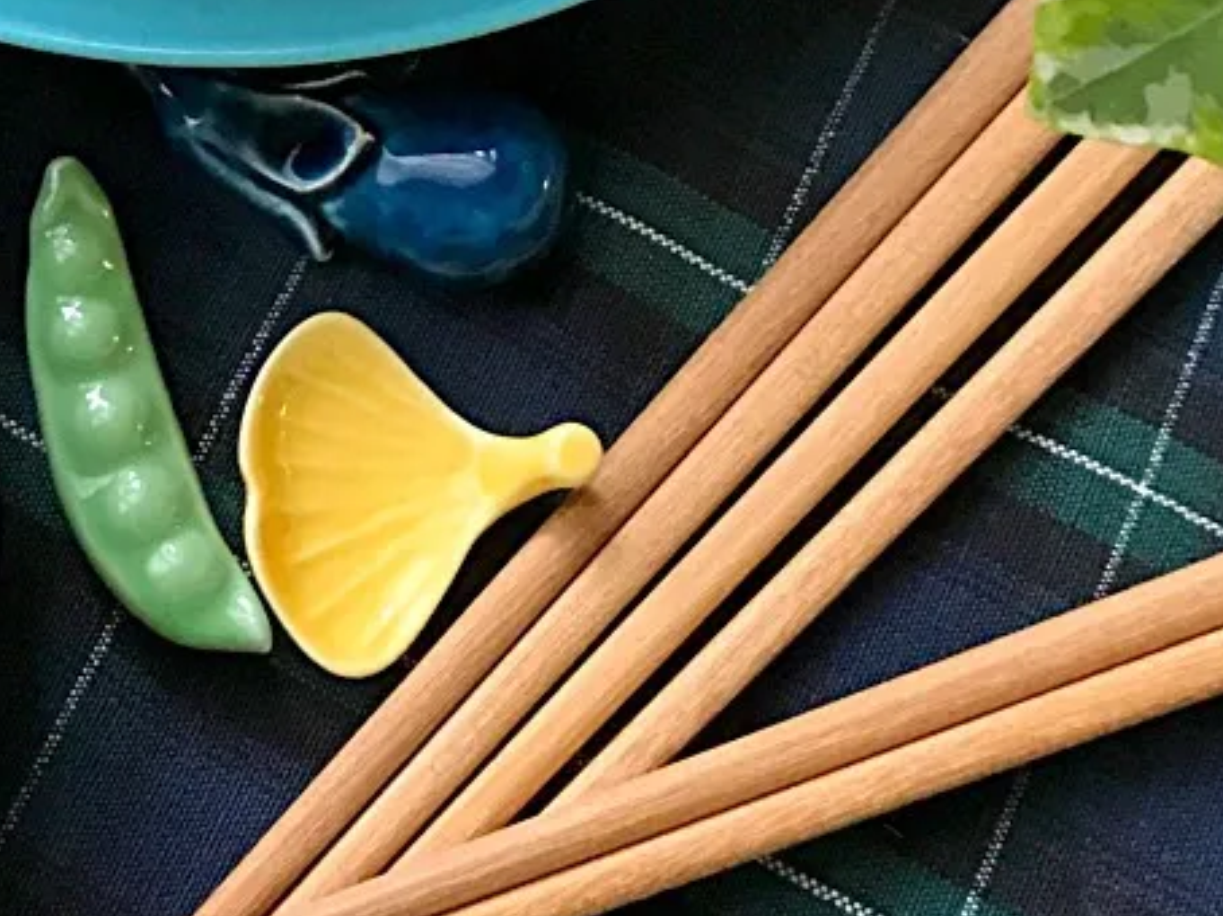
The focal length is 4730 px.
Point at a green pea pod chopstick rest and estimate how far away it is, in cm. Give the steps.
Pixel: (125, 429)
Edge pixels: (44, 179), (195, 647)
Size in pixels = √((195 − 44)² + (647 − 179)²) = 492 px
Physical size ≈ 6.4 cm
Distance = focal length × physical size ÷ size in pixels = 4730 × 6.4 ÷ 492 = 61.5 cm
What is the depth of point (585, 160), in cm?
63.7
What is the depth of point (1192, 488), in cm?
61.9
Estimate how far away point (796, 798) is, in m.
0.59
